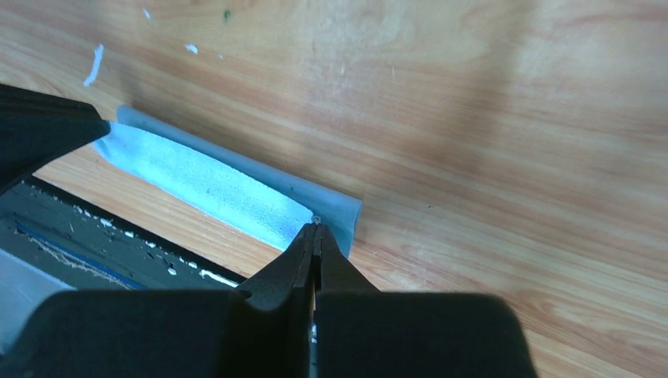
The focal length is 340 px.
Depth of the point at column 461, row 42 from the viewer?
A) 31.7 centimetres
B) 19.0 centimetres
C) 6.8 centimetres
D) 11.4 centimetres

D)

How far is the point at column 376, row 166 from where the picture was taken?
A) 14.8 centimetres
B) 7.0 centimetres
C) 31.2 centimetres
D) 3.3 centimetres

A)

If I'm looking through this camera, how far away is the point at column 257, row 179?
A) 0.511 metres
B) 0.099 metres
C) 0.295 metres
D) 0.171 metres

D)

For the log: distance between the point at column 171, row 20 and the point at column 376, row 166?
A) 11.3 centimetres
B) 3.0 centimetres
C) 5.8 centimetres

A)

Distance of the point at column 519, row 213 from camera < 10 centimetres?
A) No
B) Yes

A)

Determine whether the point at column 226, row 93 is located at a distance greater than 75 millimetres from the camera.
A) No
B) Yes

B)

